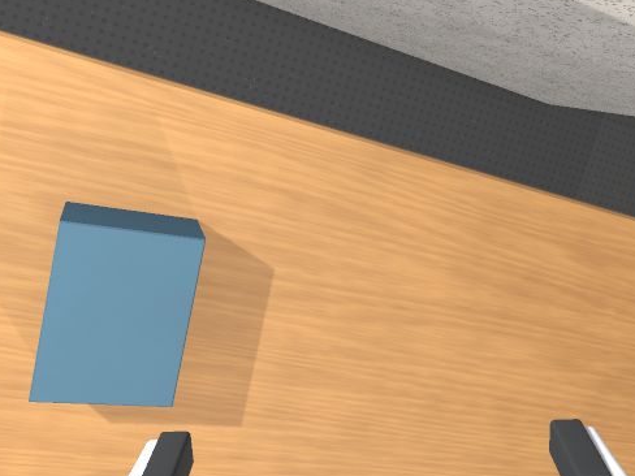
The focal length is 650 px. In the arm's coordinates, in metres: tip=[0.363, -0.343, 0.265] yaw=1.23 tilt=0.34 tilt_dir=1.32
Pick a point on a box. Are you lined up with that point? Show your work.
Box: pixel (117, 307)
Where the gripper would land: (208, 186)
Error right in the picture ≈ -0.052 m
Error up in the picture ≈ -0.044 m
Picture right, in the arm's axes = (cos(yaw), sin(yaw)) = (cos(1.23), sin(1.23)) = (0.334, 0.942)
Picture up, in the arm's axes = (-sin(yaw), cos(yaw)) = (-0.942, 0.334)
Move = error right · picture right + error up · picture up = -0.052 · (0.334, 0.942) + (-0.044) · (-0.942, 0.334) = (0.024, -0.064) m
New position = tip + move = (0.363, -0.343) + (0.024, -0.064) = (0.387, -0.407) m
Length of the move = √(0.024² + (-0.064)²) = 0.068 m
Lined up (within 0.02 m)? 0.068 ≥ 0.02, so no
